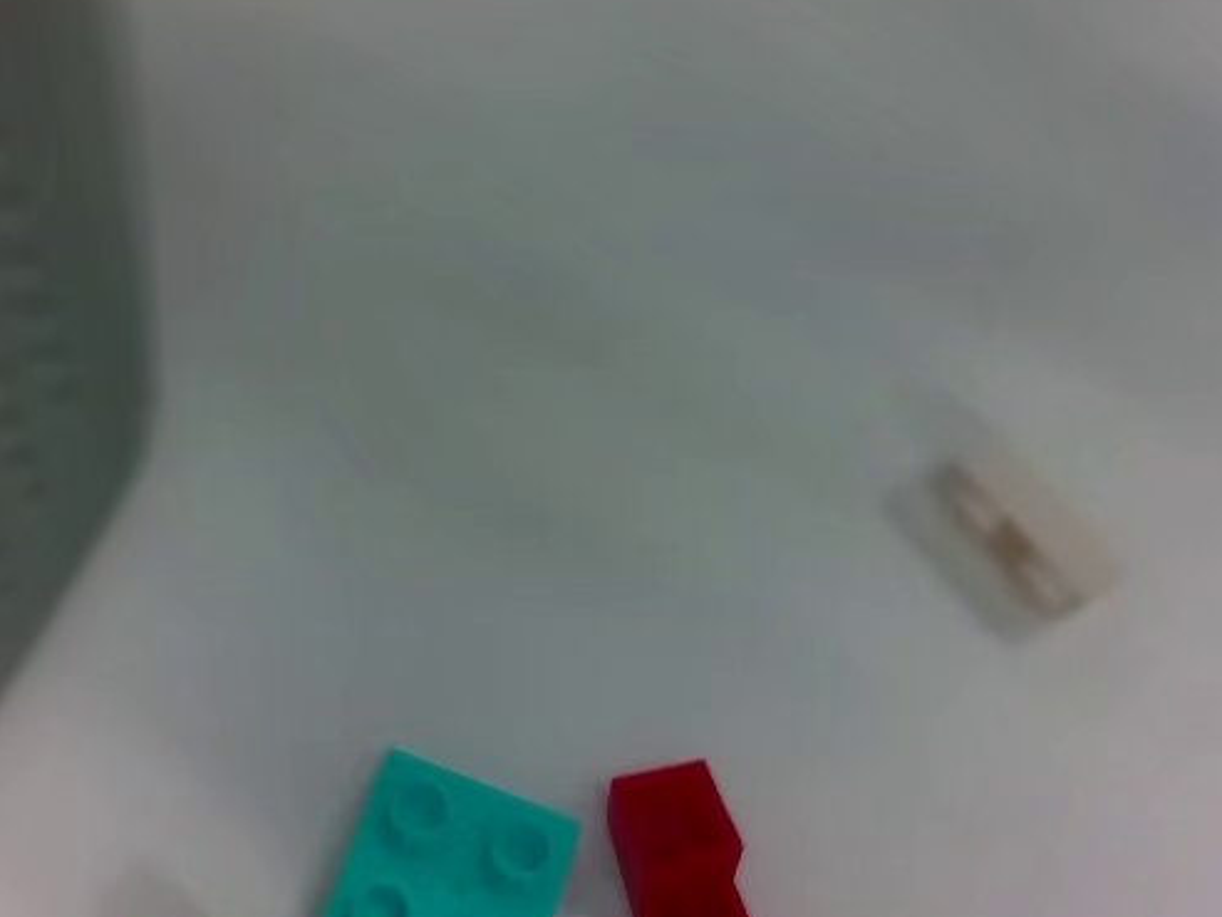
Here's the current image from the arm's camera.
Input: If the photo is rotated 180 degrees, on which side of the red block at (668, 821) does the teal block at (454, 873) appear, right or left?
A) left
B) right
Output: B)
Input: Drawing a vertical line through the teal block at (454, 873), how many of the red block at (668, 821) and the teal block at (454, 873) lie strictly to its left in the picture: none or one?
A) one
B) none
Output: B)
